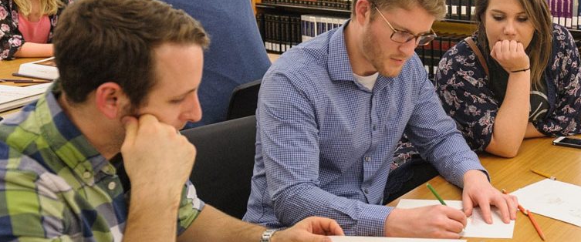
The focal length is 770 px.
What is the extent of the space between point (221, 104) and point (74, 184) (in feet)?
4.73

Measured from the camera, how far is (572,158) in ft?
6.86

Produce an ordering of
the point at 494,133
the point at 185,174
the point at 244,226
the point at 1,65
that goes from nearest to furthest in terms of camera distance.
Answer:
the point at 185,174 → the point at 244,226 → the point at 494,133 → the point at 1,65

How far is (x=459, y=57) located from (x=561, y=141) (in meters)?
0.39

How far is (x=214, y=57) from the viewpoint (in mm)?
2651

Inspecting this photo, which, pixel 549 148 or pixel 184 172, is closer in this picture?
pixel 184 172

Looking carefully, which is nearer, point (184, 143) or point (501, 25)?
point (184, 143)

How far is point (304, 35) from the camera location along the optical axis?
4.80 m

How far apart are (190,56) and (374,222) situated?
23.9 inches

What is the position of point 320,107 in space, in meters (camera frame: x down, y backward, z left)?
(-0.03, -1.83, -0.07)

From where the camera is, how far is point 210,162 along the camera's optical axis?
1.87 metres

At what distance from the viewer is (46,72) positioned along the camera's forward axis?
9.78ft

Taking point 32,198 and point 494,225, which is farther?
point 494,225

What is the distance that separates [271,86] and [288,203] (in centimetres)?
28

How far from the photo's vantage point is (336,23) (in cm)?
459

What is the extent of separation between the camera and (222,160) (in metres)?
1.91

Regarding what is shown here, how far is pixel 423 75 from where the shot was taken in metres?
2.09

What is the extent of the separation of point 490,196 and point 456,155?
0.82 ft

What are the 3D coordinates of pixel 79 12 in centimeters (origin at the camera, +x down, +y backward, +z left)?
(-17, -120, 32)

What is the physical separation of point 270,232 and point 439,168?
0.59 meters

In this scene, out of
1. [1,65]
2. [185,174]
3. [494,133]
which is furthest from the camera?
[1,65]

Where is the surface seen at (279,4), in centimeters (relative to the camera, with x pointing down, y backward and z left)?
(-73, -484, 7)

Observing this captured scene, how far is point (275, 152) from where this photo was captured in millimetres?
1727
